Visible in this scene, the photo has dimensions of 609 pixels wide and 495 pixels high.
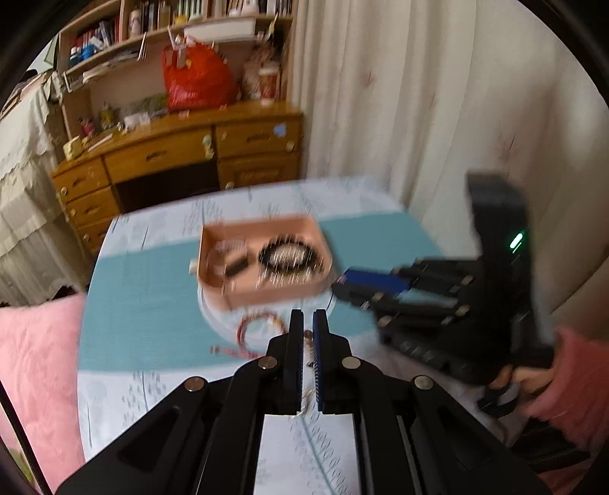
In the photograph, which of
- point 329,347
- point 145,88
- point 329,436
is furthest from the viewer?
point 145,88

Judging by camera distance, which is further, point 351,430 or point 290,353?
point 351,430

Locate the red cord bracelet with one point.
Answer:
(259,331)

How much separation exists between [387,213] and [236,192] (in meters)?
0.329

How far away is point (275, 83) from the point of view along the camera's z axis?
0.821 m

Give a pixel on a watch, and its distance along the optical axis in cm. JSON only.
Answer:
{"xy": [236, 267], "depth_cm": 32.8}

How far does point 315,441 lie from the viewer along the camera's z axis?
0.642 ft

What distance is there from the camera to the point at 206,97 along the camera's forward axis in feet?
2.464

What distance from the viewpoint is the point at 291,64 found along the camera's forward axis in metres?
0.775

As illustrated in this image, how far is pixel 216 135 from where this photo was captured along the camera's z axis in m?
0.752

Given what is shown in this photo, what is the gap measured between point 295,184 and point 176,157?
0.580m

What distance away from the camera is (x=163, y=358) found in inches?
9.47

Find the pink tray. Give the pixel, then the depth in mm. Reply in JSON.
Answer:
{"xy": [228, 297], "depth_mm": 275}

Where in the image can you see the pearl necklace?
(309, 345)

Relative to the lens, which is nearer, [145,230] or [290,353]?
[290,353]

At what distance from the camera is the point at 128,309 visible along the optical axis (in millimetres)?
277

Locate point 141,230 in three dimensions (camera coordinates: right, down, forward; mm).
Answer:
(-328, -56, 390)

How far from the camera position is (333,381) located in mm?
76

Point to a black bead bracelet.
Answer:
[286, 257]

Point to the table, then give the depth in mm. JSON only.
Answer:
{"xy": [145, 282], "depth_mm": 313}

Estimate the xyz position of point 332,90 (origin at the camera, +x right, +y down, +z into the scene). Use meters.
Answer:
(0.091, -0.517, 0.583)

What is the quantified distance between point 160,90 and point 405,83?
127.0cm

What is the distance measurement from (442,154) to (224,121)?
2.401ft
